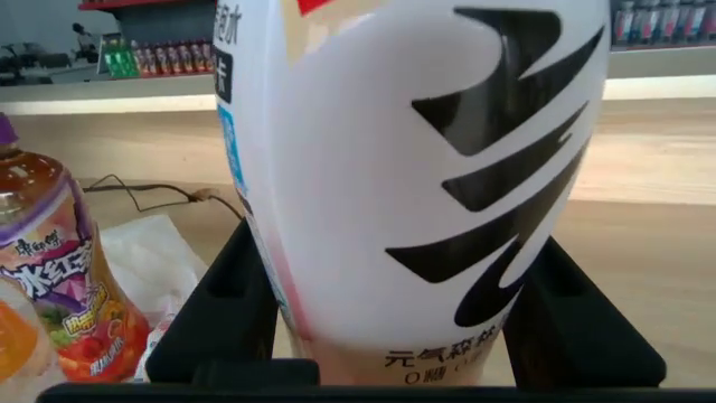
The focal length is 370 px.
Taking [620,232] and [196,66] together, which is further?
[196,66]

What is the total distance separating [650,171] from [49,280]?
1.859 ft

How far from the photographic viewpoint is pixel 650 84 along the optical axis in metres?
0.298

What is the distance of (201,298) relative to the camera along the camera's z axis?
78 mm

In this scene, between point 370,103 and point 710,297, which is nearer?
point 370,103

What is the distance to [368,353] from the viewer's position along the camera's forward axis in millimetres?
76

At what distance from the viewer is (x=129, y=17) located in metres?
2.043

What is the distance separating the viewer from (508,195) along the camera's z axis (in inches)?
2.38

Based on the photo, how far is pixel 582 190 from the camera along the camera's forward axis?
43.8 cm

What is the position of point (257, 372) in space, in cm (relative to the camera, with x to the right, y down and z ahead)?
(-1.6, 2.9, 6.1)

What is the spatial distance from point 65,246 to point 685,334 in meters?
0.457

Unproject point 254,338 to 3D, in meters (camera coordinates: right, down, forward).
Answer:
(-0.021, 0.028, 0.074)

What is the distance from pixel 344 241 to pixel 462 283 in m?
0.024

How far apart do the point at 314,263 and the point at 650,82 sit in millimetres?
361

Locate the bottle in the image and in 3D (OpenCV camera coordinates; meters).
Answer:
(420,168), at (0.010, -0.005, 0.055)

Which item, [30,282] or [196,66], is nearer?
[30,282]

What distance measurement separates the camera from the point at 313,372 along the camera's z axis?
6.2 cm

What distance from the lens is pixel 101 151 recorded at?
0.643 meters
